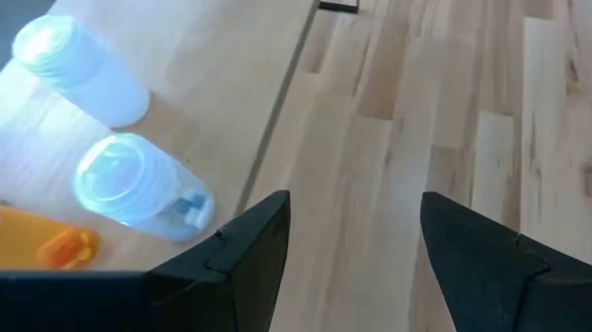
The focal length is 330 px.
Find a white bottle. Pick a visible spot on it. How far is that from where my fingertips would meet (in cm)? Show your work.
Where the fingertips would meet: pixel (362, 208), depth ≈ 11.0 cm
White bottle: pixel (58, 50), depth ≈ 15.0 cm
Ahead = object depth − fingertip depth = 15.0 − 11.0 = 4.0 cm
Right of the fingertips ≈ -13.5 cm
Down from the fingertips ≈ -6.4 cm
Straight-line distance = √(ahead² + right² + down²) = √(4.0² + (-13.5)² + (-6.4)²) = 15.5 cm
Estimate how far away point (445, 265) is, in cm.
9.0
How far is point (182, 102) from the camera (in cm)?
20.6
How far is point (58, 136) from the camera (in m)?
0.201
